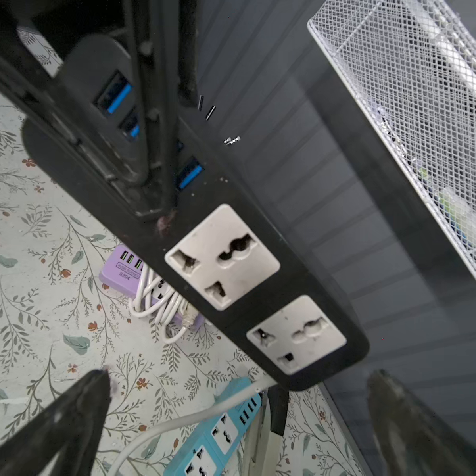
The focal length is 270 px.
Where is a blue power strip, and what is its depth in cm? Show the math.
Pixel: (204, 453)
Edges: (197, 425), (234, 451)
Size in the image = sqrt((234 - 197)^2 + (451 - 425)^2) = 45 px
True size: about 5.9 cm
Depth = focal length * true size / size in the image = 270 * 5.9 / 45 = 35.4 cm
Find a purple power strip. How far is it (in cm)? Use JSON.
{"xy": [120, 273], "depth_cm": 35.8}
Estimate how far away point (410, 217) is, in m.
0.419
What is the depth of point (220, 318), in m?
0.115
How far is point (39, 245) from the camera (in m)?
0.359
